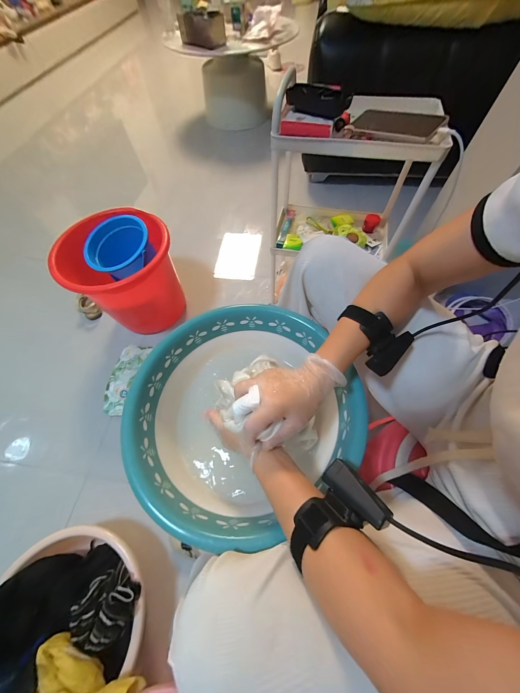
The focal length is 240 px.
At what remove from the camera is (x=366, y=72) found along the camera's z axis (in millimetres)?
912

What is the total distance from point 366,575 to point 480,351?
34.0 cm

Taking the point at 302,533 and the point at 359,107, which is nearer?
the point at 302,533

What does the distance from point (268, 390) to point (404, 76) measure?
128.1 cm

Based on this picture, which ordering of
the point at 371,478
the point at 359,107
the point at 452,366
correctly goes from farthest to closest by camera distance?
the point at 359,107 → the point at 371,478 → the point at 452,366

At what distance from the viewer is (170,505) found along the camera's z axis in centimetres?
32.6

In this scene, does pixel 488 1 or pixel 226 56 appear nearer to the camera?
pixel 488 1

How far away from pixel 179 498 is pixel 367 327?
35.7 cm

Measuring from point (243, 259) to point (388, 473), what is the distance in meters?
1.686

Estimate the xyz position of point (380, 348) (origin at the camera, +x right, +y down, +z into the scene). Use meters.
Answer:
(0.170, 0.003, 0.341)

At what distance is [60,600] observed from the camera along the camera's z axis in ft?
1.522

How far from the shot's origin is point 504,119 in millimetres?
678

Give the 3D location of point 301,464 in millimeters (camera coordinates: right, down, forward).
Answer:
(75, 211, 431)

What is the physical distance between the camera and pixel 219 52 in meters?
1.192

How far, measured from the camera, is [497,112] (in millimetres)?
671

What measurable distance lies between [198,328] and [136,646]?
60.4cm

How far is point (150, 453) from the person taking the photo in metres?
0.379

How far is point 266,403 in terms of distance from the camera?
29.4 centimetres

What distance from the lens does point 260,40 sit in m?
1.347

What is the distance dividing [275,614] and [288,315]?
37.9cm

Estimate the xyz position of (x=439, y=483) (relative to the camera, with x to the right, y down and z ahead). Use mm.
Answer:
(267, 203, 356)

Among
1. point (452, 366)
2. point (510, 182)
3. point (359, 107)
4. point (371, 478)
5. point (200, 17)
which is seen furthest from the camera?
point (200, 17)
